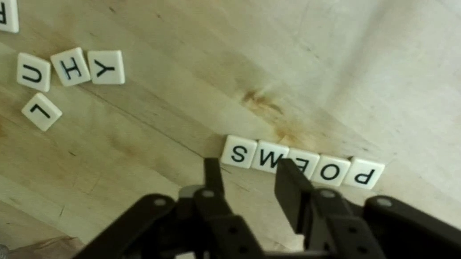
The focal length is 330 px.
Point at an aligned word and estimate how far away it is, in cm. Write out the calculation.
Pixel: (303, 155)
Edges: (223, 150), (379, 177)
Apparent size = √((379 − 223)² + (177 − 150)²) = 158 px
True size ≈ 9.4 cm
Depth = focal length × true size / apparent size = 330 × 9.4 / 158 = 19.6 cm
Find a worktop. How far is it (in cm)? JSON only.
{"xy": [167, 39], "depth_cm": 17.5}
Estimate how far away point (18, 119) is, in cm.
21.1
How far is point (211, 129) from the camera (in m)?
0.197
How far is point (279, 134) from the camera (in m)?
0.193
